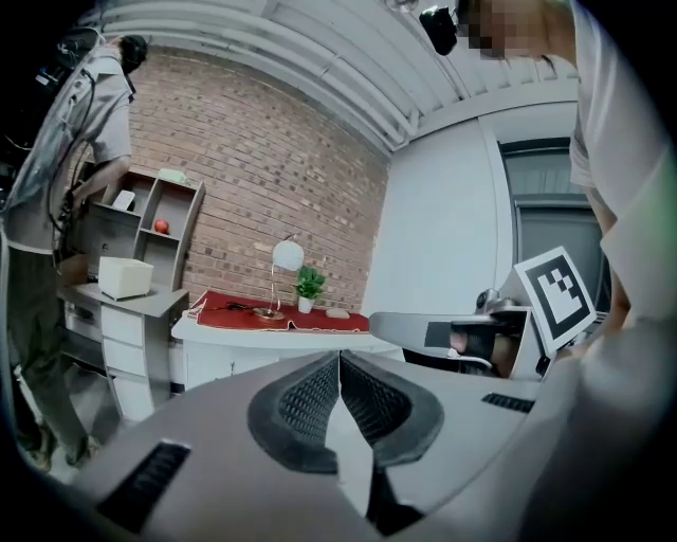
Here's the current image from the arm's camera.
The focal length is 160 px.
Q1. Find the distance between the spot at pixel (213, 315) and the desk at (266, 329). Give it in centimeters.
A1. roughly 20.6 cm

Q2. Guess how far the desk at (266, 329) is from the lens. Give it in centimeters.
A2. The camera is 54.4 cm from the desk at (266, 329).

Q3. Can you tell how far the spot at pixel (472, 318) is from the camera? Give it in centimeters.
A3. Close to 9.3 cm.

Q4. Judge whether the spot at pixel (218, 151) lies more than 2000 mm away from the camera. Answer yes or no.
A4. no

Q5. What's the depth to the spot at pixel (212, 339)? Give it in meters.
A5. Somewhere near 0.365 m.

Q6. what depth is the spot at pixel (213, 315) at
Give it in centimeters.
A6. About 49.1 cm.

